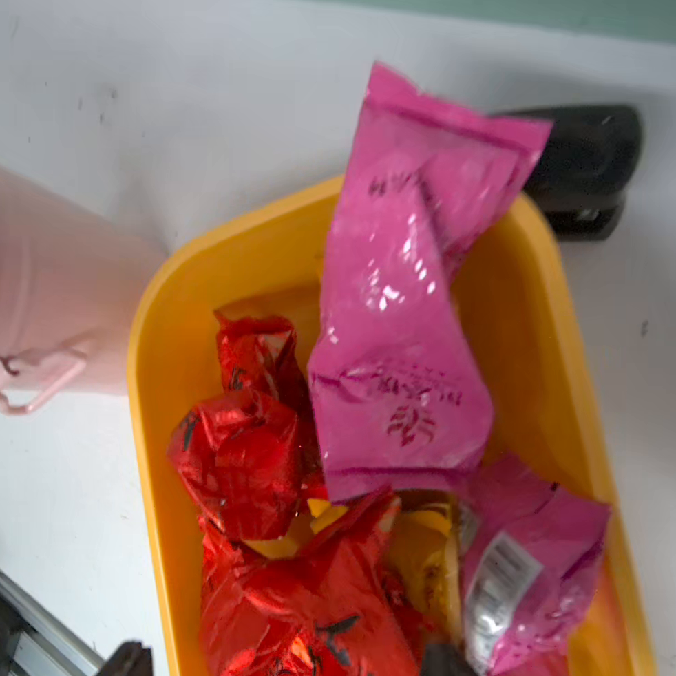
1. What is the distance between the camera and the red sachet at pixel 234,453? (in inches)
The z-distance from the camera to the red sachet at pixel 234,453 is 6.2 in.
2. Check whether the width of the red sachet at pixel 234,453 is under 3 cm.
nope
